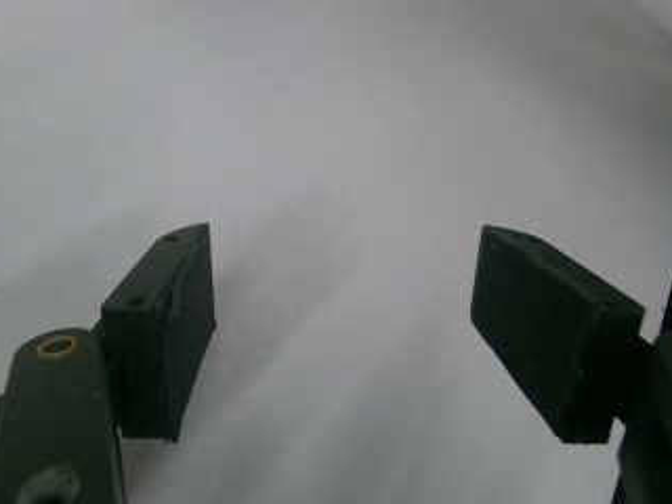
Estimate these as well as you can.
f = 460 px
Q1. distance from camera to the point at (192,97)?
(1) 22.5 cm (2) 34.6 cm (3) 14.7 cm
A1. (3) 14.7 cm

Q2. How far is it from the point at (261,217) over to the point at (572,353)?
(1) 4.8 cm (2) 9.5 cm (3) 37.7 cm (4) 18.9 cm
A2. (2) 9.5 cm

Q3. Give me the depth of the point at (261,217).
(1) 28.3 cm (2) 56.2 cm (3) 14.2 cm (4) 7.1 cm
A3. (3) 14.2 cm

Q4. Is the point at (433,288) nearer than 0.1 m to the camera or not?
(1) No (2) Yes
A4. (1) No

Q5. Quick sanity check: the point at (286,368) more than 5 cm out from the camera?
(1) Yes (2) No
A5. (1) Yes

